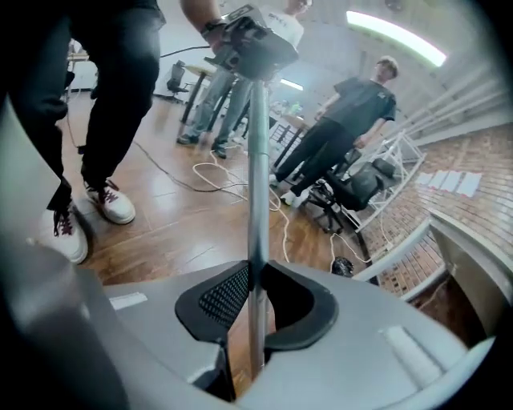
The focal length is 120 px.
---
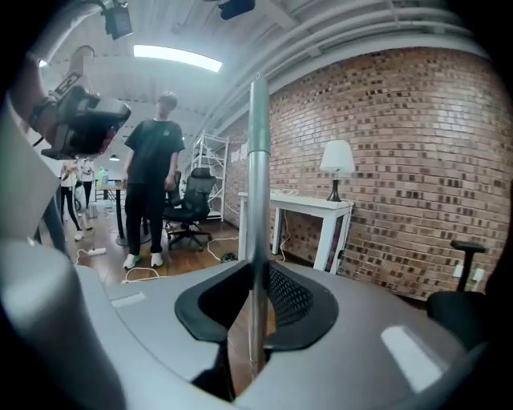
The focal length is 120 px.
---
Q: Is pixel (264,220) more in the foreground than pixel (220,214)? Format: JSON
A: {"result": true}
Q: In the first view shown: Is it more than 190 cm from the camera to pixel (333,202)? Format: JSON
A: {"result": false}
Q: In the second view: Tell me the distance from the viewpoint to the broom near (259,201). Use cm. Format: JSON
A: {"result_cm": 10}
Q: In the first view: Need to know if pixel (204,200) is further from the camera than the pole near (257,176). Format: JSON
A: {"result": true}
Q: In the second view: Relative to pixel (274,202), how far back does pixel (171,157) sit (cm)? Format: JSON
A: {"result_cm": 19}
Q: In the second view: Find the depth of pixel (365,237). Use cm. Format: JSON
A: {"result_cm": 76}
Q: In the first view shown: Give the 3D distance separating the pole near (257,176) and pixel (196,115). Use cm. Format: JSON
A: {"result_cm": 119}
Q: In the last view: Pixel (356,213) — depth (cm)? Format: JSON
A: {"result_cm": 83}
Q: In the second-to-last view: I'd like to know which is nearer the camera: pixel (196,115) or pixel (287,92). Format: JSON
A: {"result": "pixel (196,115)"}
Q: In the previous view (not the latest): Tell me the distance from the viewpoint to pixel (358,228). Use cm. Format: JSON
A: {"result_cm": 186}
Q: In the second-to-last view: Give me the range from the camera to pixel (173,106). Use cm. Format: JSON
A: {"result_cm": 187}
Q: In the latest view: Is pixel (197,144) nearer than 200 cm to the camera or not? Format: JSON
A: {"result": false}
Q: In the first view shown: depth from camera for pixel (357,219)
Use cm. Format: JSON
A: {"result_cm": 196}
